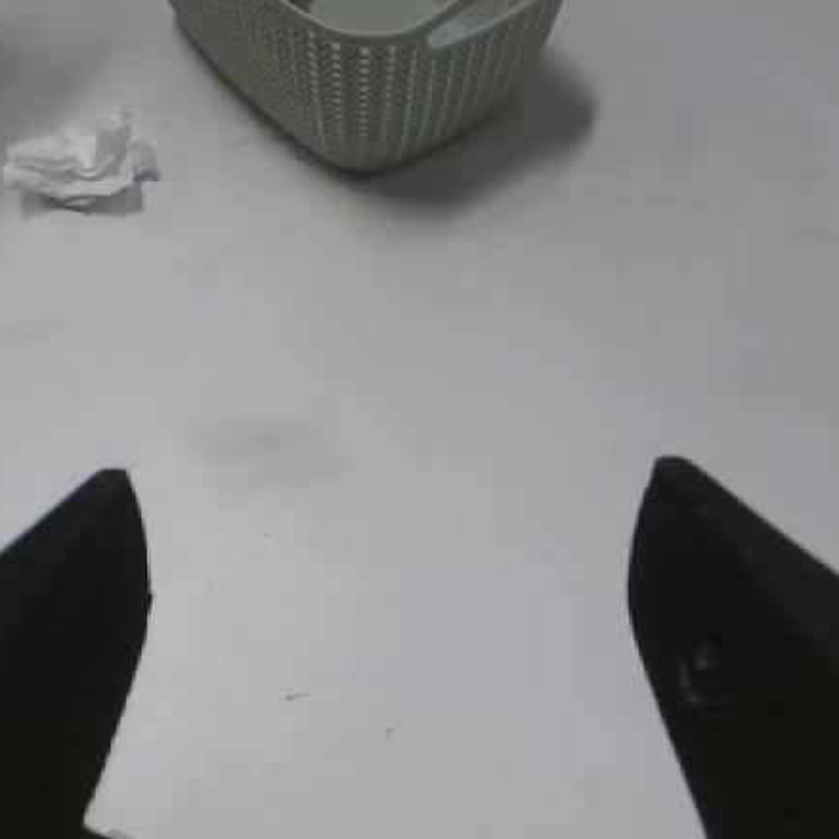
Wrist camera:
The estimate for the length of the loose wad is 6.4 centimeters.
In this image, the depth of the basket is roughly 38.5 centimeters.
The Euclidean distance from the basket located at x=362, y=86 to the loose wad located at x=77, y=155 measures 14.0 centimeters.
